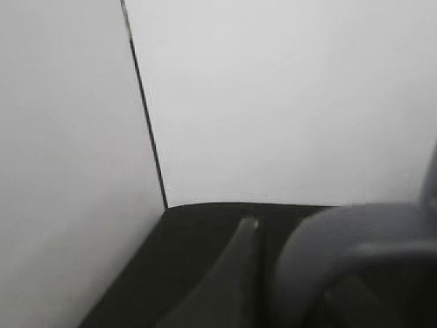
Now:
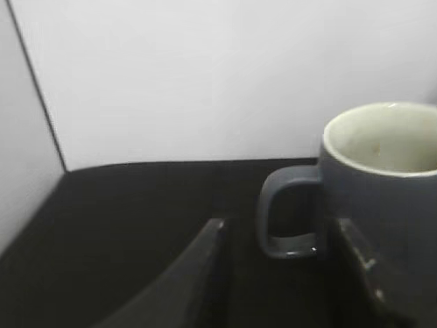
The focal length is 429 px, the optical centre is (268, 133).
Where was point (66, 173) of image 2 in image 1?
[166, 209]
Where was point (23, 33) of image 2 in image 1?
[142, 81]
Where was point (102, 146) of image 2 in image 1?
[200, 186]
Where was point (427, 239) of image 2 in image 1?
out of view
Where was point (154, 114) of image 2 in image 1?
[252, 159]
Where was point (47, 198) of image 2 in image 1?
[151, 234]
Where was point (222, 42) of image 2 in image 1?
[323, 93]
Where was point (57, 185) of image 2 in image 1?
[158, 222]
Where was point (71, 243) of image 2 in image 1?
[176, 281]
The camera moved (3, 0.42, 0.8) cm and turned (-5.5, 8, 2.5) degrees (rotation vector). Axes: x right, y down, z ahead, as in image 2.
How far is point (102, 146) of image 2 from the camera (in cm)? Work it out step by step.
In image 1: (200, 186)
Lens distortion: small
With the camera's turn undone = (200, 186) rotated by (5.5, -8, -2.5) degrees = (139, 150)
Shift in x = 139 - 102 = 37 px
Pixels from centre = 139 - 268 = -129 px
Depth = (focal length * move right - pixels from centre * move ahead) / shift = (429 * 3 - (-129) * 0.8) / 37 = (1287 - (-103.2)) / 37 = 1390.2 / 37 = 37.6 cm
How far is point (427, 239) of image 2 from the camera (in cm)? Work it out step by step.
In image 1: out of view, so can't triangulate
Estimated depth: about 19.9 cm
